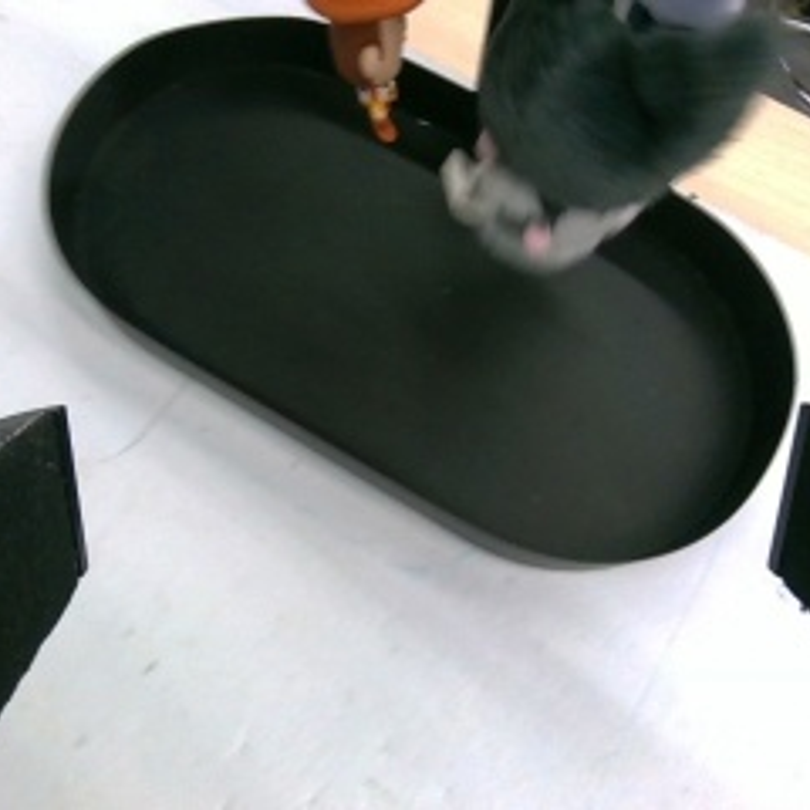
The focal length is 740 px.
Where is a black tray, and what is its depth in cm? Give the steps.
Position in the image: (565, 403)
Opposite edges: (71, 112), (766, 465)
Size in the image = √((766 − 71)² + (465 − 112)²) = 780 px
Physical size ≈ 29.9 cm
Depth = focal length × physical size / size in the image = 740 × 29.9 / 780 = 28.4 cm
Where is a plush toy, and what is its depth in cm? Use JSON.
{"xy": [386, 38], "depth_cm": 20.8}
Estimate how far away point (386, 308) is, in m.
0.297
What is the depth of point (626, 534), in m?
0.266
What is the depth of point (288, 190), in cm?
31.5
